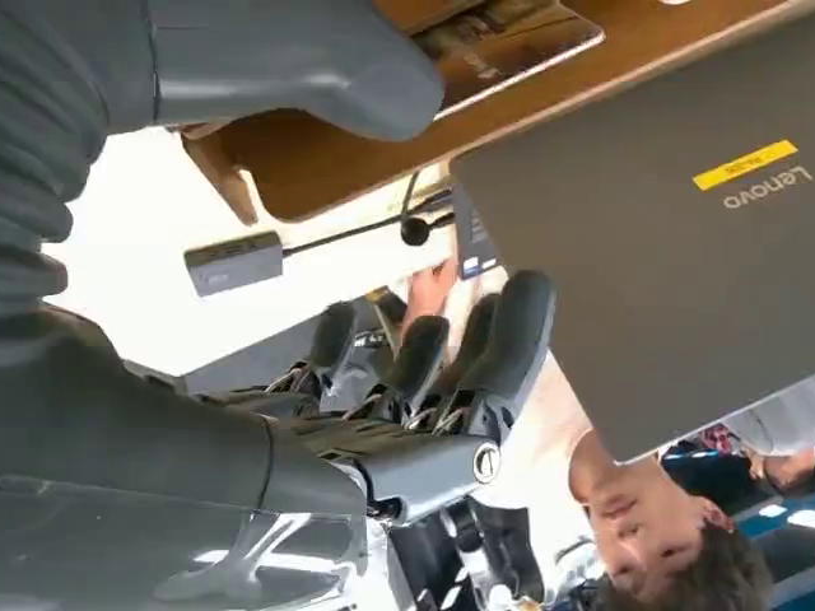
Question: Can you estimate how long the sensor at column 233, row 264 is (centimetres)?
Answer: 7.0 cm

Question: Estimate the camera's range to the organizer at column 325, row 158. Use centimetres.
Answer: 16.6 cm

